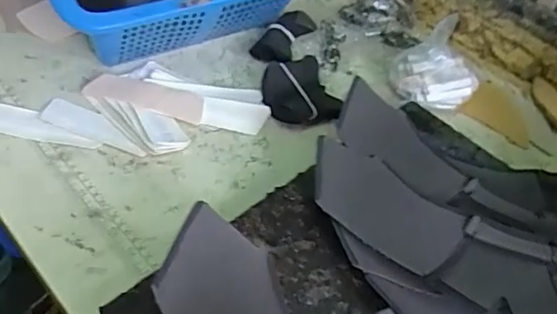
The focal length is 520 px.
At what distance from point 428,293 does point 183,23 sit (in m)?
0.344

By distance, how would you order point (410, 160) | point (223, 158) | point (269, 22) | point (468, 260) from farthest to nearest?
point (269, 22), point (223, 158), point (410, 160), point (468, 260)

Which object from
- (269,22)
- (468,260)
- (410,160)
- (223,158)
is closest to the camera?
(468,260)

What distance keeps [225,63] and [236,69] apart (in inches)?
0.77

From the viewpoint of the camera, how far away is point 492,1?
0.603m

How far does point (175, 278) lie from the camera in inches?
12.57

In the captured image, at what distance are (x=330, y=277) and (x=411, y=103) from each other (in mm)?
224

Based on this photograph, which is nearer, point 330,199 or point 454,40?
point 330,199

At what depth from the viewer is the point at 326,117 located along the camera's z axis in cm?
53.0

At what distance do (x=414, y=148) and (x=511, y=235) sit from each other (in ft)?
0.350

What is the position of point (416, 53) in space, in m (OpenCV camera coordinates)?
(0.149, -0.111, 0.562)

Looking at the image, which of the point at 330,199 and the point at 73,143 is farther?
the point at 73,143

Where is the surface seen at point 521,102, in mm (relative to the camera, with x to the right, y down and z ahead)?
(274, -62, 590)

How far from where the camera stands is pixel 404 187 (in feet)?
1.415

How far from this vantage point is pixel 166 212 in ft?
1.453

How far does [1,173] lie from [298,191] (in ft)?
0.847

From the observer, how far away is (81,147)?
483 mm

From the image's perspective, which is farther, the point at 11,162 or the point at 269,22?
the point at 269,22

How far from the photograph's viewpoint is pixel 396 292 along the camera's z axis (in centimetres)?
37.7

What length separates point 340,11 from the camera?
26.20 inches

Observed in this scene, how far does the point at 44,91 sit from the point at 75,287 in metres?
0.231

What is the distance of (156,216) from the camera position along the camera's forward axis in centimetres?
44.0

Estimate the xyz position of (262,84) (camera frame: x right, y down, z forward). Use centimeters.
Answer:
(-1.7, -7.5, 54.4)
